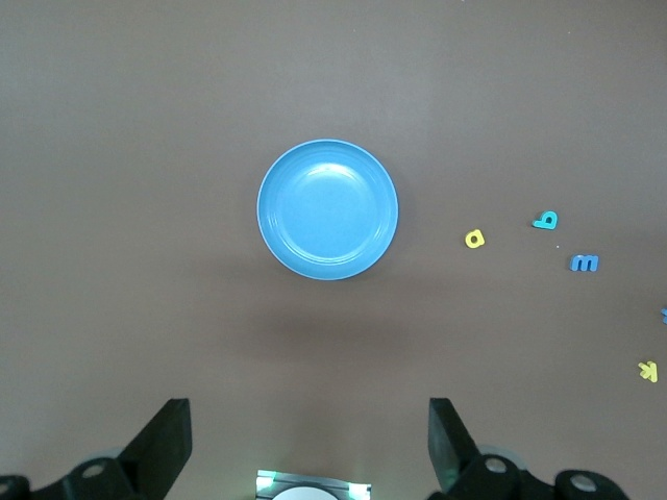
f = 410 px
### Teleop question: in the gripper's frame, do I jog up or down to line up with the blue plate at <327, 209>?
Up

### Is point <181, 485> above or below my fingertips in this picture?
Below

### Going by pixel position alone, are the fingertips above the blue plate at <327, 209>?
No

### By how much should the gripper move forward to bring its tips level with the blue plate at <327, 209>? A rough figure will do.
~43 centimetres

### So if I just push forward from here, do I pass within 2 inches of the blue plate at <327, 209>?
No

